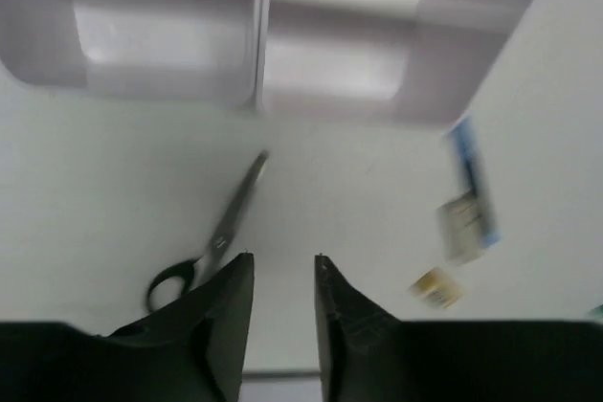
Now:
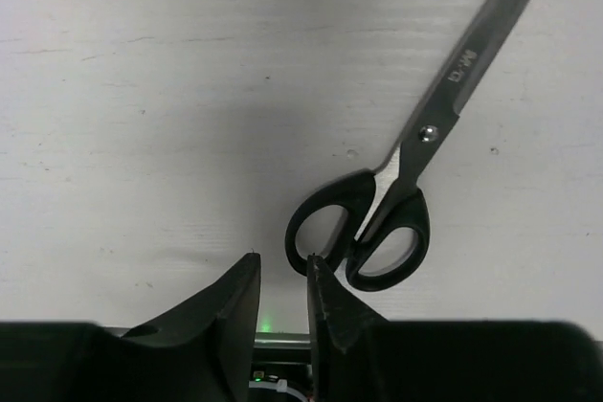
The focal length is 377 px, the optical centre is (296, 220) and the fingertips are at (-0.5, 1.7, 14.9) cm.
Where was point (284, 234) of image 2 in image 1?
[142, 297]
